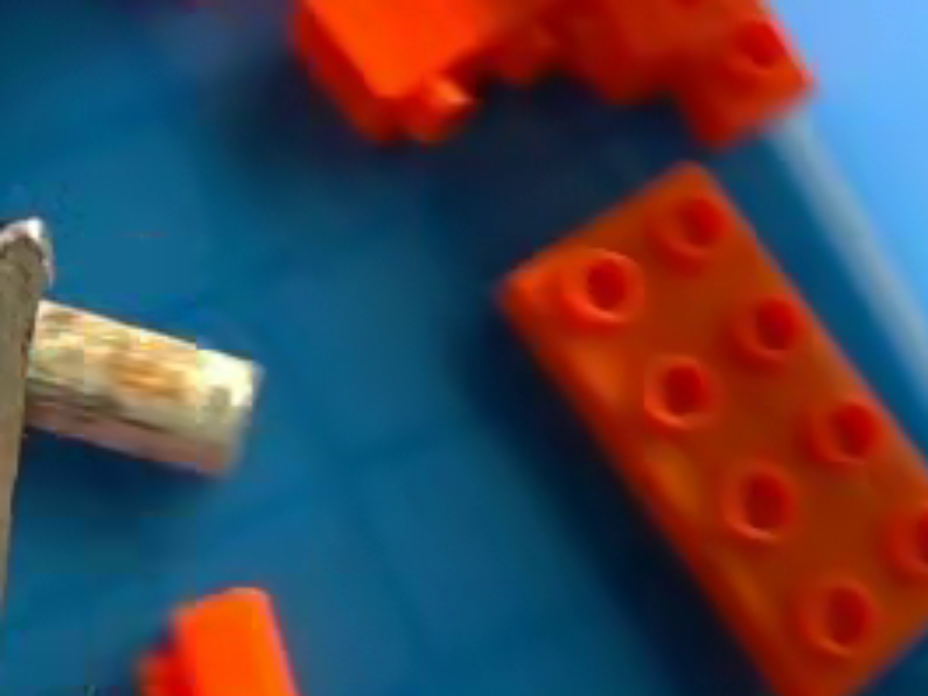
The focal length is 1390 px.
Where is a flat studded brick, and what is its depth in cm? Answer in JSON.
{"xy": [747, 435], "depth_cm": 15.8}
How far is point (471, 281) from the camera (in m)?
0.172
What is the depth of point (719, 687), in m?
0.158
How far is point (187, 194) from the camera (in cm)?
17.1
